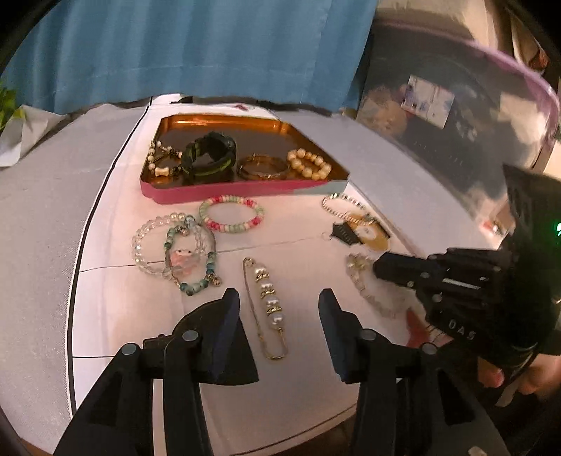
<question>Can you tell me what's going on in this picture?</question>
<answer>Beaded bracelets and other jewellery are laid out on a pale surface around a shallow tray, with black gripper fingers reaching in from the bottom and a camera held at the right.</answer>
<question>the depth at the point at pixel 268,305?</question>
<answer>138 mm</answer>
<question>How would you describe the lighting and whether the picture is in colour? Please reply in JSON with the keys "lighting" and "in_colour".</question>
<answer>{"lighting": "bright and fairly soft", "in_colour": true}</answer>
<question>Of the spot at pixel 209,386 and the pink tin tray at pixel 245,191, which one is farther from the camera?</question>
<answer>the pink tin tray at pixel 245,191</answer>
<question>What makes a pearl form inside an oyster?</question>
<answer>Layers of nacre coating an irritant</answer>
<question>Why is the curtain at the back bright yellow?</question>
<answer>It isn't yellow; the fabric at the back is blue.</answer>
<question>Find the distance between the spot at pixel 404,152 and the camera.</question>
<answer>526 mm</answer>
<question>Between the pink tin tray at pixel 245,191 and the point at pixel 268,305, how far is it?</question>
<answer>117 mm</answer>
